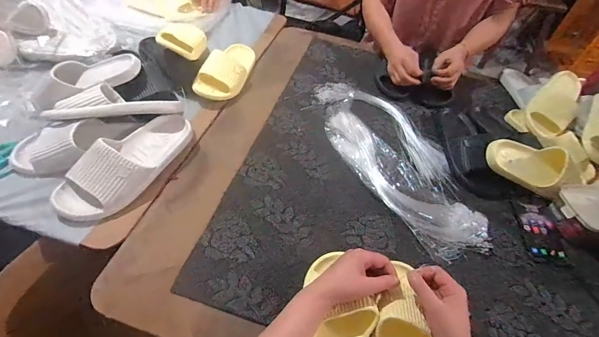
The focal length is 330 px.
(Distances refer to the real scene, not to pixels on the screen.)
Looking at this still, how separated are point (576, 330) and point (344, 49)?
0.871m

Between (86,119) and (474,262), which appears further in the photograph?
(86,119)

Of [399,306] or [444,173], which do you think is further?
[444,173]

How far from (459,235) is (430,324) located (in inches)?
8.90

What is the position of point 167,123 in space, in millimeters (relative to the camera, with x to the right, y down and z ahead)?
(-278, -95, 702)

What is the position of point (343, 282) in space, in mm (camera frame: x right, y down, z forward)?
(66, 169, 491)

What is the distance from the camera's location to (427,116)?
88.5cm

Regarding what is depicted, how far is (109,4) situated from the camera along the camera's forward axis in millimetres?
1170

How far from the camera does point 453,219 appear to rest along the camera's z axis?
650 mm

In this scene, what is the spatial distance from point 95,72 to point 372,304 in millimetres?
756

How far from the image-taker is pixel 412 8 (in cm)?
106.8

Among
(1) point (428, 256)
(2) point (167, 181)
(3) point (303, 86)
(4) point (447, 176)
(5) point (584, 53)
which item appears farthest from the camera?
(5) point (584, 53)

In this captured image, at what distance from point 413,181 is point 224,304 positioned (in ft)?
1.497

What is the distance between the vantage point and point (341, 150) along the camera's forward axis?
0.763m

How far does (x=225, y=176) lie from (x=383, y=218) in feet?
1.107

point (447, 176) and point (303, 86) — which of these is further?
point (303, 86)

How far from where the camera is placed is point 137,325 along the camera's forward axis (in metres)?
0.529

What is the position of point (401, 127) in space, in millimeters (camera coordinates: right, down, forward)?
(255, -103, 834)

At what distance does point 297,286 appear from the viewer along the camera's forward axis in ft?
1.829

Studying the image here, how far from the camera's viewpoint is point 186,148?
729mm

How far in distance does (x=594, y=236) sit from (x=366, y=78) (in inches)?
24.53

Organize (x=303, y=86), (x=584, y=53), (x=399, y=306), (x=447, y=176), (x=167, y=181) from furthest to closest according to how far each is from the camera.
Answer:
1. (x=584, y=53)
2. (x=303, y=86)
3. (x=447, y=176)
4. (x=167, y=181)
5. (x=399, y=306)

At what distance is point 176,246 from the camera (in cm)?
62.9
